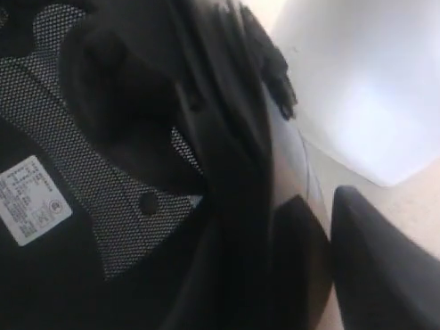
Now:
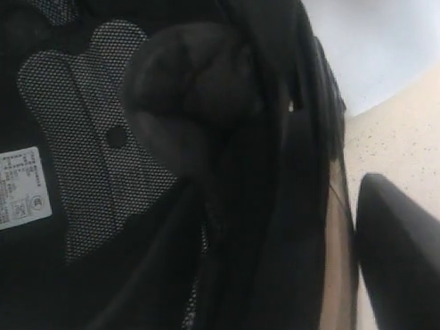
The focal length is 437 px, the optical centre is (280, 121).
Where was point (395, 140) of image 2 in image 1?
[436, 203]
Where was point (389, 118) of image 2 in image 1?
[428, 181]
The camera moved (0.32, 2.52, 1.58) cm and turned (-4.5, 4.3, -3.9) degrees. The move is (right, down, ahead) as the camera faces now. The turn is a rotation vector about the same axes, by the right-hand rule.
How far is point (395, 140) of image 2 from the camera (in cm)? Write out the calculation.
Match in image 1: (436, 203)
Lens distortion: small
With the camera's turn undone = (436, 203) rotated by (4.5, -4.3, 3.9) degrees = (394, 175)
Shift in y = 175 − 140 = 35 px
Pixels from centre = 175 − 121 = 54 px
Depth = (focal length × move down − pixels from centre × move ahead) / shift = (437 × 2.52 − 54 × 1.58) / 35 = (1101.24 − 85.32) / 35 = 1015.92 / 35 = 29.0 cm
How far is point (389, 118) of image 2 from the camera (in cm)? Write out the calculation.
Match in image 1: (428, 181)
Lens distortion: small
With the camera's turn undone = (428, 181) rotated by (4.5, -4.3, 3.9) degrees = (388, 154)
Shift in y = 154 − 118 = 36 px
Pixels from centre = 154 − 121 = 33 px
Depth = (focal length × move down − pixels from centre × move ahead) / shift = (437 × 2.52 − 33 × 1.58) / 36 = (1101.24 − 52.14) / 36 = 1049.1 / 36 = 29.1 cm
